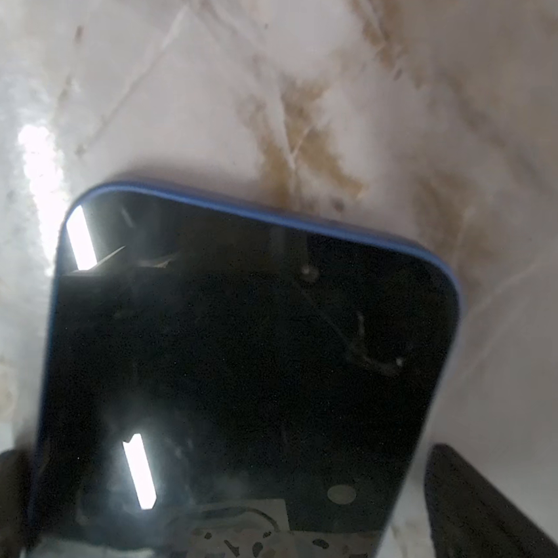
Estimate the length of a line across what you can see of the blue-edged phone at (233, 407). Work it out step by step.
Real span ≈ 7.2 cm
Edge pixels: (44, 386), (422, 428)
Span in pixels = √((422 − 44)² + (428 − 386)²) = 380 px
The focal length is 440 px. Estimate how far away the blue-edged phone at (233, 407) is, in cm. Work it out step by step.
Depth = focal length × real span / span in pixels = 440 × 7.2 / 380 = 8.3 cm
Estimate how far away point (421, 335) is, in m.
0.080
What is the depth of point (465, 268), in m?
0.086
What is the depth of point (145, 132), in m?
0.080
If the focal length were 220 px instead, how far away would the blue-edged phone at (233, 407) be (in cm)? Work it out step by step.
Depth = focal length × real span / span in pixels = 220 × 7.2 / 380 = 4.2 cm
